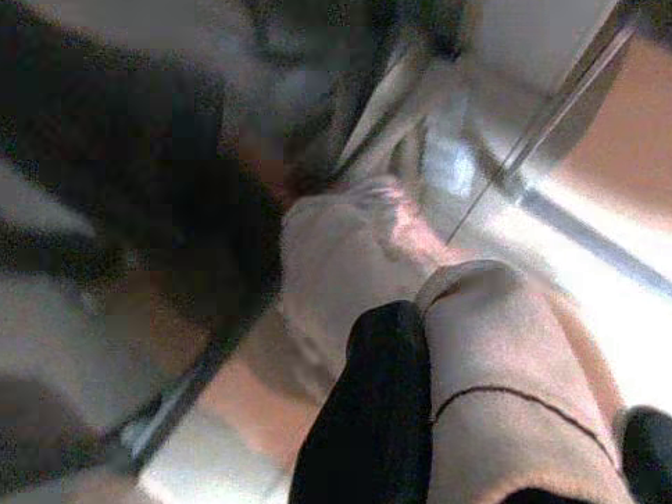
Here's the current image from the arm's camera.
| camera depth of point column 658, row 321 | 67.3 centimeters |
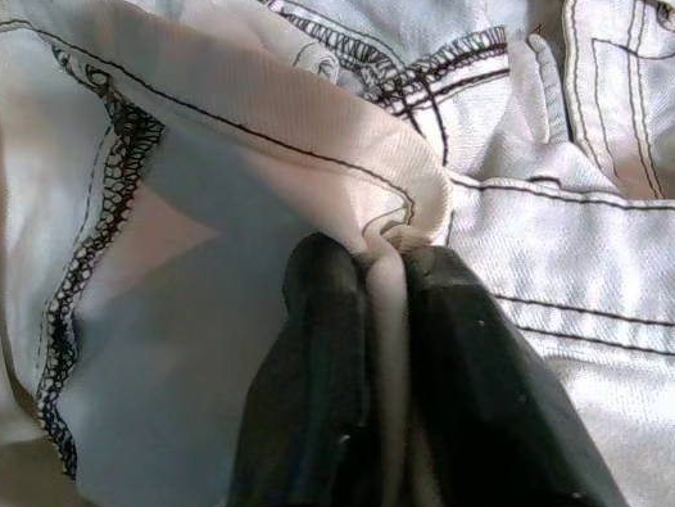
| camera depth of point column 615, row 117 | 12.3 centimeters |
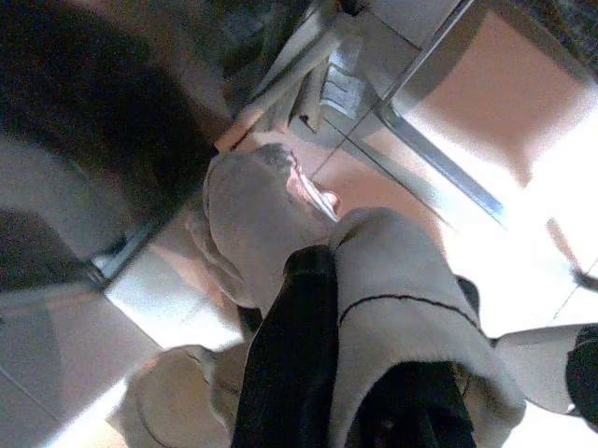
| camera depth of point column 574, row 204 | 69.2 centimeters |
